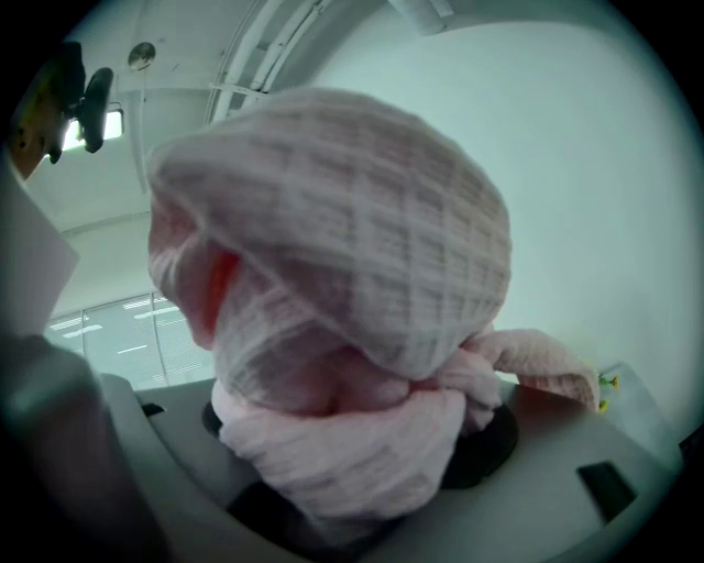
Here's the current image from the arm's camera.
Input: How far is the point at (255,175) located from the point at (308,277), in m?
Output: 0.041 m
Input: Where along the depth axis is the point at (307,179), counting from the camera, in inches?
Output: 2.0 in
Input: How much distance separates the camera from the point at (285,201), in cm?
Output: 4.9 cm
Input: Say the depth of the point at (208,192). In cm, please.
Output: 4.7 cm
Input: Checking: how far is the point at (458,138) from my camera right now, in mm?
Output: 324 mm
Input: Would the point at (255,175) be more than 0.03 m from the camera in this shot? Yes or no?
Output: Yes
